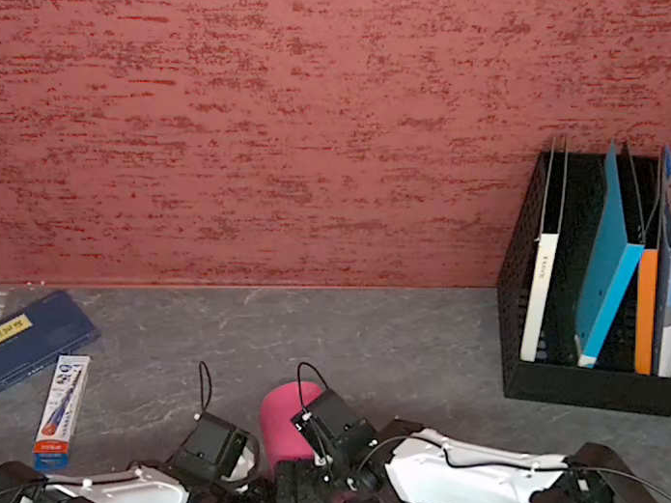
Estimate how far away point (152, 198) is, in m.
1.128
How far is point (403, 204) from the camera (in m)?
1.122
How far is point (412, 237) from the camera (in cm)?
118.9
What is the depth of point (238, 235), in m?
1.169
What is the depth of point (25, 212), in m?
1.153
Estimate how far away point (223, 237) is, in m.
1.180
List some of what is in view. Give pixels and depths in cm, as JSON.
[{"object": "teal folder", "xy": [608, 268], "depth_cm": 90.2}, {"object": "white book", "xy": [547, 236], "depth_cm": 88.0}, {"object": "orange book", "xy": [647, 305], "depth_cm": 92.9}, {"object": "dark blue box", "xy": [30, 341], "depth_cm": 114.0}]
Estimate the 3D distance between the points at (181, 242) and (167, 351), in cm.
18.9
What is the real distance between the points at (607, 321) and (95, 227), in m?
0.806
